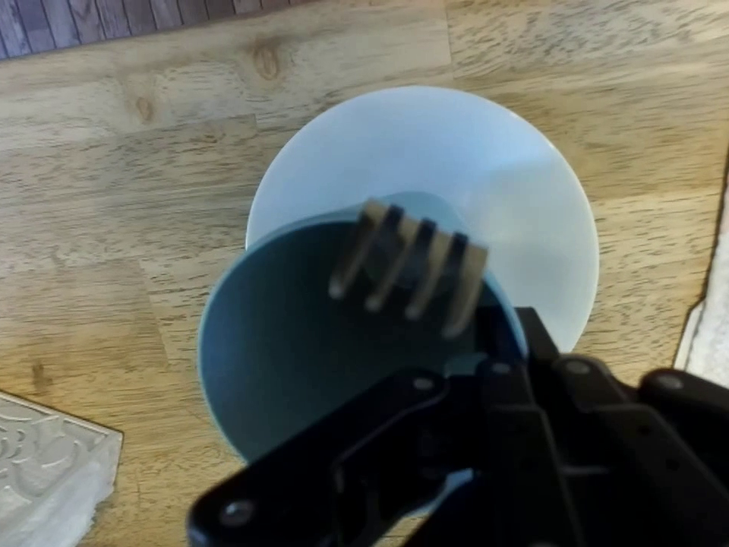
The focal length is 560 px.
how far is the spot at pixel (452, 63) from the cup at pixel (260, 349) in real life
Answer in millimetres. 161 millimetres
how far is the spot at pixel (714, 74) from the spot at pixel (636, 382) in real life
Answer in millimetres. 156 millimetres
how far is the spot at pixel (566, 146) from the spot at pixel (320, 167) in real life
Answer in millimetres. 118 millimetres
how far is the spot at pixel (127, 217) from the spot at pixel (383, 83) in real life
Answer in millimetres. 155 millimetres
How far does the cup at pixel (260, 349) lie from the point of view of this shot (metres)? 0.184 metres
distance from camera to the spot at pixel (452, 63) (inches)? 10.1 inches
